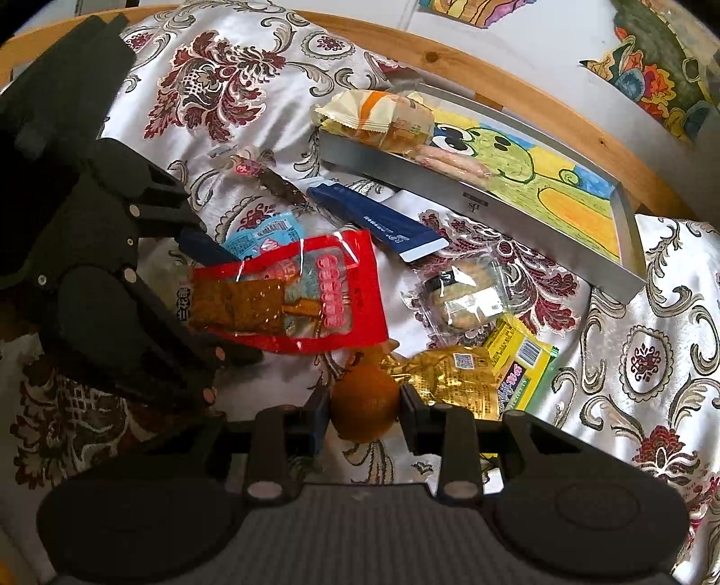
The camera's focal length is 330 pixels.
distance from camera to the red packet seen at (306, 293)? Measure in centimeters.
19.9
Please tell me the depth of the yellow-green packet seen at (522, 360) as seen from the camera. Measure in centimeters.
22.1
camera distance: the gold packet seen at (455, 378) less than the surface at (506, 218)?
yep
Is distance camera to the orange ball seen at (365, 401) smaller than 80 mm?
nope
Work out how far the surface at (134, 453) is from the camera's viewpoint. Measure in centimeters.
5.9
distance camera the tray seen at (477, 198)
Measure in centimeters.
26.1
